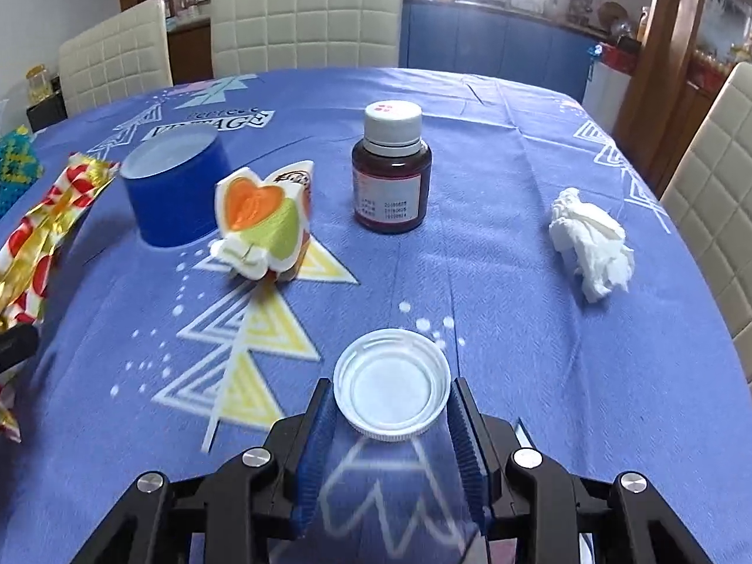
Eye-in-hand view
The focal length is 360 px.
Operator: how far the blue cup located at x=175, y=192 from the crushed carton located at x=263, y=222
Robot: 0.075 meters.
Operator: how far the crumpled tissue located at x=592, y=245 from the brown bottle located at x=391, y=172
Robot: 0.109 meters.
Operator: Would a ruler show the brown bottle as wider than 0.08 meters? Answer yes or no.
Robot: No.
